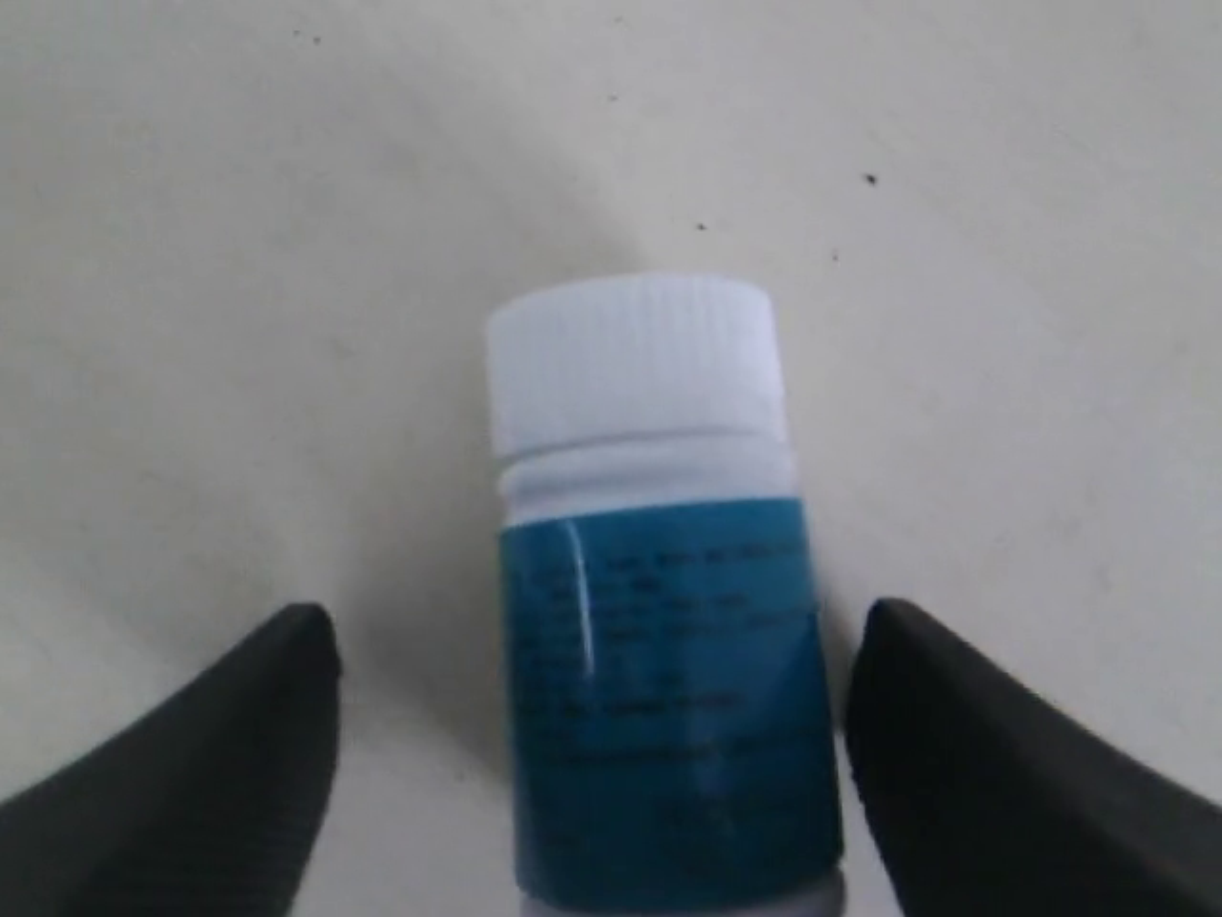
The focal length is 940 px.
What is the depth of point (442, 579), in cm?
13.4
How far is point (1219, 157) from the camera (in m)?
0.15
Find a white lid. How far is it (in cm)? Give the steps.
Position in the image: (617, 358)
Edges: (630, 278), (639, 434)
Size in pixels = √((639 - 630)² + (434 - 278)²) = 156 px
True size ≈ 1.8 cm
Distance from the camera = focal length · true size / size in pixels = 940 · 1.8 / 156 = 10.8 cm
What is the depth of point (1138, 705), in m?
0.13
